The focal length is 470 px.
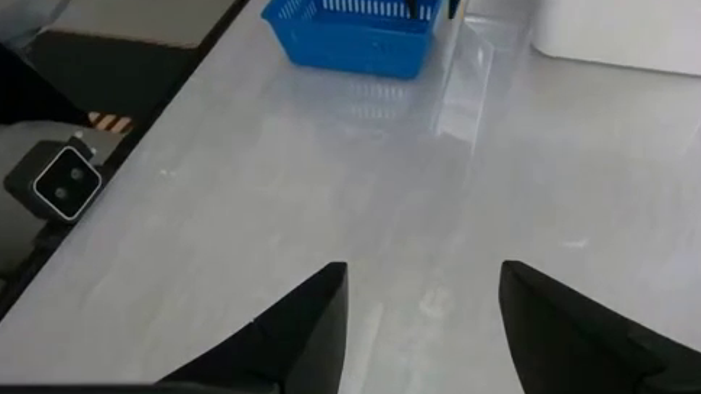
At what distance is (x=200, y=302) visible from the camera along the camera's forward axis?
325 mm

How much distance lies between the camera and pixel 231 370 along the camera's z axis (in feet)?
0.202

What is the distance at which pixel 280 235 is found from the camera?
35.2 centimetres

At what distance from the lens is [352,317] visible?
0.306 metres

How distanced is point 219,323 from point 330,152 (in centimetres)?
16.1

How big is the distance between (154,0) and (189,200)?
222.5 cm

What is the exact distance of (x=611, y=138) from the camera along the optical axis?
373 millimetres

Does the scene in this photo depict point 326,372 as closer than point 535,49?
Yes

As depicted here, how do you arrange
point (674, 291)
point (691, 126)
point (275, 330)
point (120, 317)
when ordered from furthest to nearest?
point (691, 126) > point (120, 317) > point (674, 291) > point (275, 330)

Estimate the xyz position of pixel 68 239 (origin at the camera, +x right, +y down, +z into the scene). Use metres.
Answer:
(-0.209, 0.032, 0.370)

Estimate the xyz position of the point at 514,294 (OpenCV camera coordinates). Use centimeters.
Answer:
(3.4, 2.0, 9.5)

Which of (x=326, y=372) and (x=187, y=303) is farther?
(x=187, y=303)

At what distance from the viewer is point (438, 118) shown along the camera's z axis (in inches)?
16.07

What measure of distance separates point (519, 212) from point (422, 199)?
0.072m

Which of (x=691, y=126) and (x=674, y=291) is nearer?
(x=674, y=291)

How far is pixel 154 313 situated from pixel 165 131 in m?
0.178

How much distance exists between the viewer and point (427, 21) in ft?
1.580

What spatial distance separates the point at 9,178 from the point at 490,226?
33.6 cm

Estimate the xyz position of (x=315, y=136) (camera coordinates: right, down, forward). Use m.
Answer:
(-0.029, -0.051, 0.410)

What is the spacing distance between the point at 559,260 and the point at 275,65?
32.0 centimetres

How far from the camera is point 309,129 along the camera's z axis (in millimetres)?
416

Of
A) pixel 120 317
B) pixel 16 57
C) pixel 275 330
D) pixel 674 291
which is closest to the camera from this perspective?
pixel 275 330

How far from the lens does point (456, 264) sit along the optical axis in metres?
0.320
